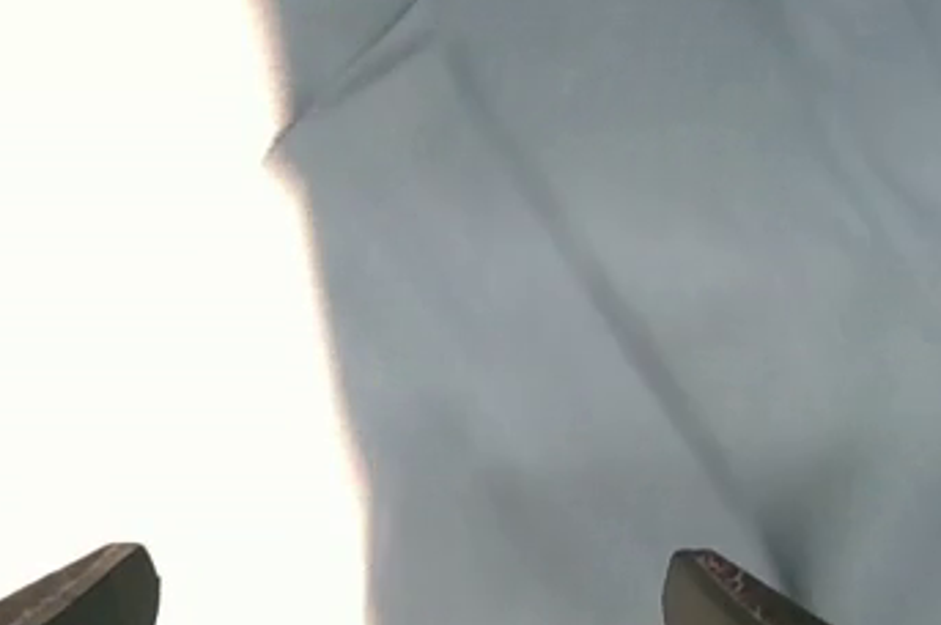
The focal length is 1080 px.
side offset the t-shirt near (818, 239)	Right 0.098 metres.
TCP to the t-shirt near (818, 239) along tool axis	0.132 metres.
